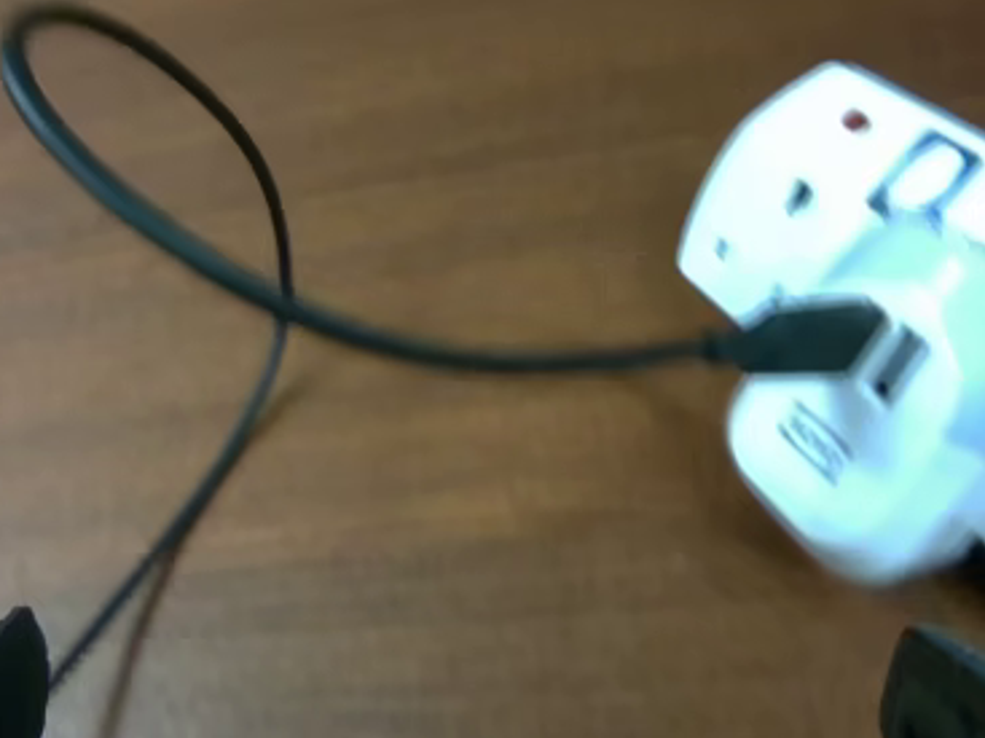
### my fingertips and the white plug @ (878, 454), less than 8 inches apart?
Yes

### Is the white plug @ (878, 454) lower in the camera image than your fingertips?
No

